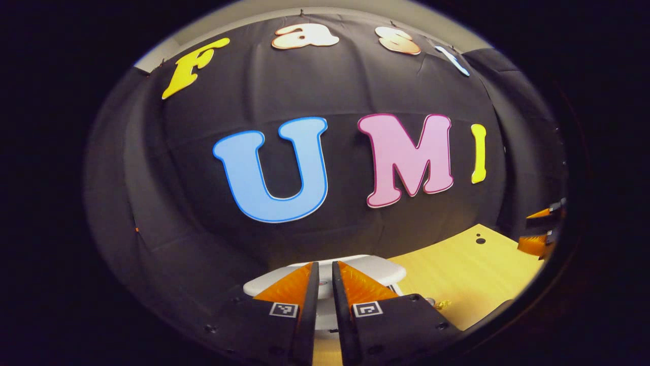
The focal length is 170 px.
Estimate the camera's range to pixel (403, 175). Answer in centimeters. 46.0 cm
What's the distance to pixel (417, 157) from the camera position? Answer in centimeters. 44.3 cm
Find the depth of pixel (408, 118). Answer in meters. 0.408 m
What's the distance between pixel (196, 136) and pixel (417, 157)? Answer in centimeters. 71.2 cm
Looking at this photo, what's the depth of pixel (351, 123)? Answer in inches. 16.1 in
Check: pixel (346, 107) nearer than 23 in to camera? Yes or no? yes
